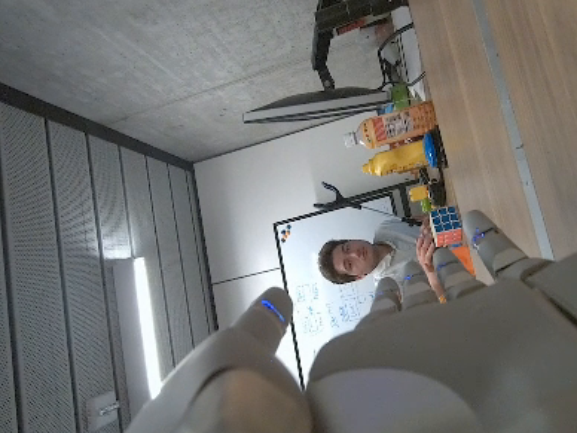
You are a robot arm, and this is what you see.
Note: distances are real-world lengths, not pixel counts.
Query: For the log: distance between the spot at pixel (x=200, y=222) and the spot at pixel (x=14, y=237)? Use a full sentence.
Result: The spot at pixel (x=200, y=222) and the spot at pixel (x=14, y=237) are 1.21 meters apart.
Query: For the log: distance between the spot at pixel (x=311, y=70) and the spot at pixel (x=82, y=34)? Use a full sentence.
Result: The spot at pixel (x=311, y=70) and the spot at pixel (x=82, y=34) are 0.96 meters apart.
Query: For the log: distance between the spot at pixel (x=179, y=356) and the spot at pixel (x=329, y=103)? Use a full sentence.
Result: The spot at pixel (x=179, y=356) and the spot at pixel (x=329, y=103) are 1.82 meters apart.
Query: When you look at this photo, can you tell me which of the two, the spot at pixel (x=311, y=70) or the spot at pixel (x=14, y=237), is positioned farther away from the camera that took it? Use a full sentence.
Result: Of the two, the spot at pixel (x=311, y=70) and the spot at pixel (x=14, y=237), the farther is the spot at pixel (x=311, y=70).
